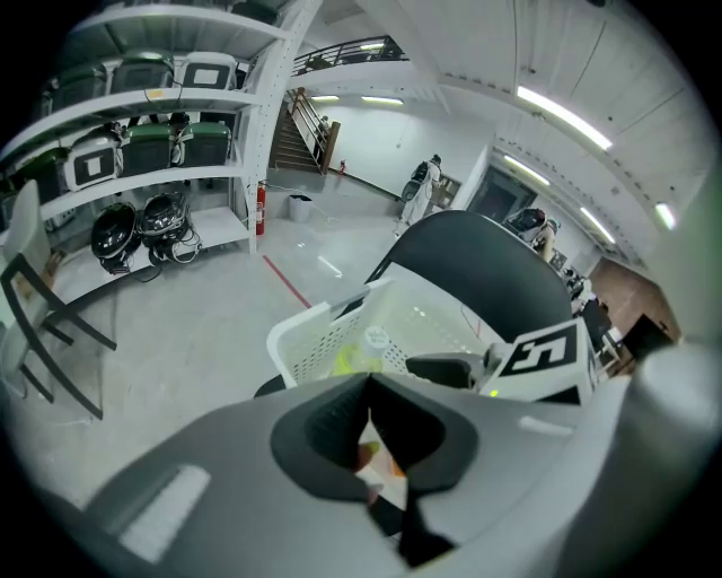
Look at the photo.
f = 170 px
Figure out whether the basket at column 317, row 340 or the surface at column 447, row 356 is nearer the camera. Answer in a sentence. From the camera's viewpoint, the closer of the surface at column 447, row 356 and the basket at column 317, row 340 is the surface at column 447, row 356.
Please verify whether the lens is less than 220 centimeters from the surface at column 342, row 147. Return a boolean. False
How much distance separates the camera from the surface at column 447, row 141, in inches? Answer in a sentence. The camera is separated from the surface at column 447, row 141 by 110.9 inches.
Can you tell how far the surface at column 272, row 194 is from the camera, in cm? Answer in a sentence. Relative to the camera, the surface at column 272, row 194 sits at a depth of 147.6 centimeters.
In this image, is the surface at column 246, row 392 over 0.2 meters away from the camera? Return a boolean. True
